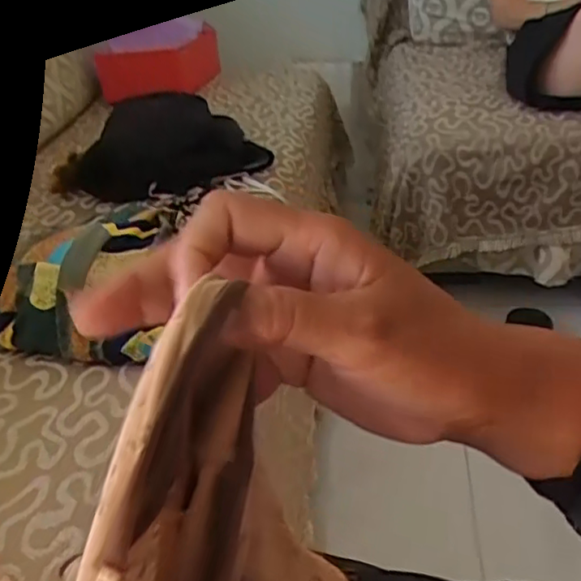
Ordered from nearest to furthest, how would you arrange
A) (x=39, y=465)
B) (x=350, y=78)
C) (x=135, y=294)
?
(x=135, y=294), (x=39, y=465), (x=350, y=78)

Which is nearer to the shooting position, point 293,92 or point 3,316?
point 3,316

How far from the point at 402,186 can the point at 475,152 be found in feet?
0.449

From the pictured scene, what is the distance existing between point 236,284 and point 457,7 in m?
1.222

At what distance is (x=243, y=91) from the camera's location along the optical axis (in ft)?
4.202

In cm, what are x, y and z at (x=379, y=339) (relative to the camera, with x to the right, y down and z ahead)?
(2.9, 1.6, 19.9)

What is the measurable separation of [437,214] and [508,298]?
22.7 centimetres

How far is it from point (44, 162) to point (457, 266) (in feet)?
2.576

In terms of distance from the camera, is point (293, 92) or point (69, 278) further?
point (293, 92)

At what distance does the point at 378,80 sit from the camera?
1.478m

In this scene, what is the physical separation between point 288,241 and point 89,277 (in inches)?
18.69

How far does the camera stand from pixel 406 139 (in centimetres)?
106.8

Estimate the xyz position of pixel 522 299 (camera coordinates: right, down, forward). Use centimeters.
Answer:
(44.5, 1.8, 117.2)

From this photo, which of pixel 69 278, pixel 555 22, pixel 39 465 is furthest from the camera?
pixel 555 22

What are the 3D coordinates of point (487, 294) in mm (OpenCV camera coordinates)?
(381, 7, 1181)

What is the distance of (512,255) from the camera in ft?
3.764

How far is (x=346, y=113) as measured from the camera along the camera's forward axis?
1700 millimetres

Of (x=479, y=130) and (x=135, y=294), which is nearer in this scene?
(x=135, y=294)

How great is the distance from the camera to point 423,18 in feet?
4.237

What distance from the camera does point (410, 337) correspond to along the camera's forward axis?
0.202 meters

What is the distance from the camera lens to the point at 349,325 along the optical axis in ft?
0.655

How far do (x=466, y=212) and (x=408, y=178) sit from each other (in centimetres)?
12.1

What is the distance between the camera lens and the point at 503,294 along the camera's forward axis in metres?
1.183
